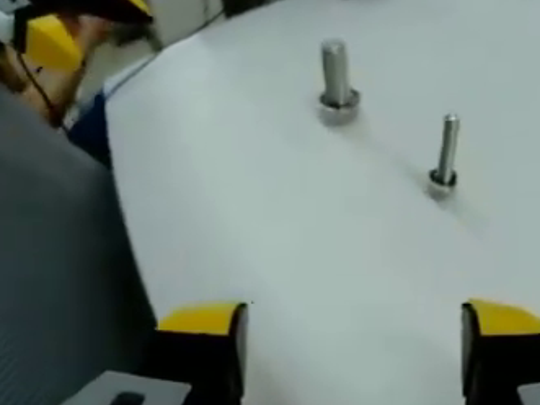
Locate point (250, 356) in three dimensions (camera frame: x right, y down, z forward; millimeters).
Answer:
(-13, 82, 171)

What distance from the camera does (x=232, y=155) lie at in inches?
11.14

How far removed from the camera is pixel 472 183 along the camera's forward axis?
202 mm

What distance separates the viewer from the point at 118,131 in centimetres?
36.7

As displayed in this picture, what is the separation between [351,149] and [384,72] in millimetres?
121

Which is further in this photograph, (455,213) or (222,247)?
(222,247)

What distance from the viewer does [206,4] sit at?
1942 millimetres

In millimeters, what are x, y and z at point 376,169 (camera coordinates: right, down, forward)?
(74, -23, 234)

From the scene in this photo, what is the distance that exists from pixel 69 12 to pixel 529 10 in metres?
0.62

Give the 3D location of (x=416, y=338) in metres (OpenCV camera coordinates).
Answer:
(0.069, 0.071, 0.152)

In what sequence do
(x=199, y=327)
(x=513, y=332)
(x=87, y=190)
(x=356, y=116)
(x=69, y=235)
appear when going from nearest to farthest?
(x=513, y=332) → (x=199, y=327) → (x=69, y=235) → (x=356, y=116) → (x=87, y=190)

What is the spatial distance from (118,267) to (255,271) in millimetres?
145

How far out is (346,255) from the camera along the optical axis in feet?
0.64

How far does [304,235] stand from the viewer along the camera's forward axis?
21.4 centimetres

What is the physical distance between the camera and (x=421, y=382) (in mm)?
137

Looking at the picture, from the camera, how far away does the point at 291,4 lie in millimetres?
535

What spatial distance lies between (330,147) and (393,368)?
16.9 centimetres

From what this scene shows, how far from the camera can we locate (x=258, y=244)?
219 mm

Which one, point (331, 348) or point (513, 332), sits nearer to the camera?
point (513, 332)

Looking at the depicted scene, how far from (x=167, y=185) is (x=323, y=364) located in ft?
0.62

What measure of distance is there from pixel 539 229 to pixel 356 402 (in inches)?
5.80

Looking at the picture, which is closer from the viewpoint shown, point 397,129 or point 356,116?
point 397,129

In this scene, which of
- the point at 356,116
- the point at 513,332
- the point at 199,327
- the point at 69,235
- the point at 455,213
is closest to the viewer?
the point at 513,332
